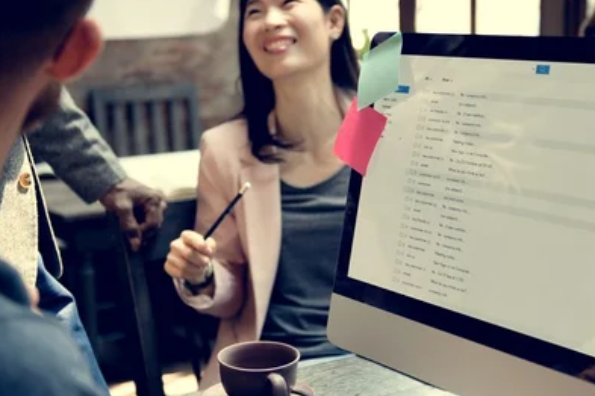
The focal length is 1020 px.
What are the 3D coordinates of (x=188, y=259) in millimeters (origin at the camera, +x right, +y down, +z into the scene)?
(-181, 102, 1711)

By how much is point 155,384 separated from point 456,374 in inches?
31.5

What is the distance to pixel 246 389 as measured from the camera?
1200 millimetres

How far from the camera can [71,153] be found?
7.10ft

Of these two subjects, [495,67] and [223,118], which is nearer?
[495,67]

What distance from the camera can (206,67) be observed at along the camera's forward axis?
4841mm

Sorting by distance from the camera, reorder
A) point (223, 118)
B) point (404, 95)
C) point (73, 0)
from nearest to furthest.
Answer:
point (73, 0)
point (404, 95)
point (223, 118)

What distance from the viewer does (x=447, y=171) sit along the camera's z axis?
3.64ft

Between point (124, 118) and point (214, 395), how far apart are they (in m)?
3.52

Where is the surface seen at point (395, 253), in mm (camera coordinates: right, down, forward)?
(112, 63, 1156)

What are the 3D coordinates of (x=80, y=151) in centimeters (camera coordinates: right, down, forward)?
(-45, -10, 216)

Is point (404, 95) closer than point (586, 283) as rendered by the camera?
No

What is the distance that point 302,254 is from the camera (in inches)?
78.4

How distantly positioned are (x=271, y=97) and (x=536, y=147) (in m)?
1.19

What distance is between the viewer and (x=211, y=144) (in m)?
2.07

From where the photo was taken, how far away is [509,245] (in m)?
1.03

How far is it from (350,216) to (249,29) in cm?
97

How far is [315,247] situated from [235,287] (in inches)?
6.9

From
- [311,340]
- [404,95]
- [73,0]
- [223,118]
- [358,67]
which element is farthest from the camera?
[223,118]

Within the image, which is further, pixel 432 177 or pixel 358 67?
pixel 358 67

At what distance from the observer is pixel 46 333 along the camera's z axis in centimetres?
62

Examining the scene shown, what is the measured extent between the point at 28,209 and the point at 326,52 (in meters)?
0.88

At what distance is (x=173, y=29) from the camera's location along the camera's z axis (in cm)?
474
